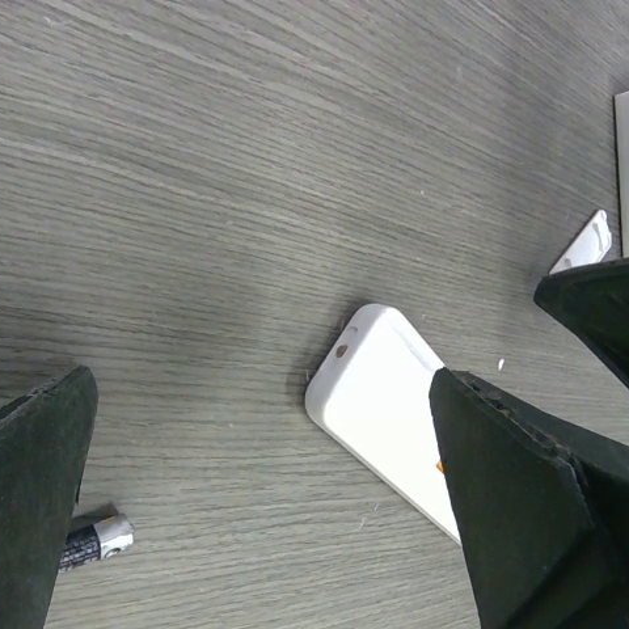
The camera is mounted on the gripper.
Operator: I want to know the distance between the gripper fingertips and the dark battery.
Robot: 2.5 inches
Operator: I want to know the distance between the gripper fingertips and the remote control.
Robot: 2.3 inches
